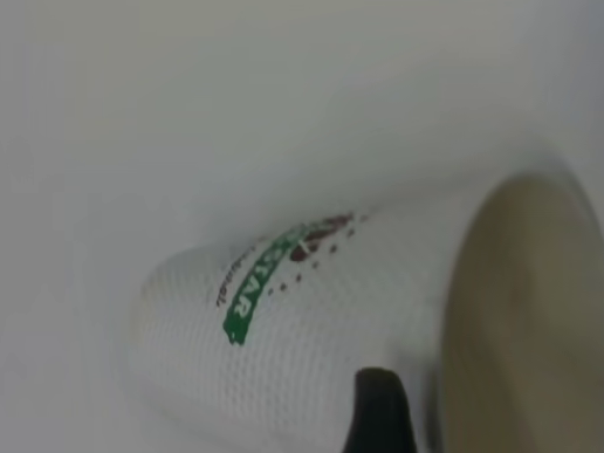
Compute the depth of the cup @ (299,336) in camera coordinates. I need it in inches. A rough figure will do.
about 7 inches

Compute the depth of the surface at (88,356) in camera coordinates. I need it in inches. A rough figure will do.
about 14 inches

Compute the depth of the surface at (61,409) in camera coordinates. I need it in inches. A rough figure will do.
about 14 inches

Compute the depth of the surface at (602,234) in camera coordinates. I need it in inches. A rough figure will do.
about 8 inches

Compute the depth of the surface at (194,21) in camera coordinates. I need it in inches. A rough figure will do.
about 12 inches

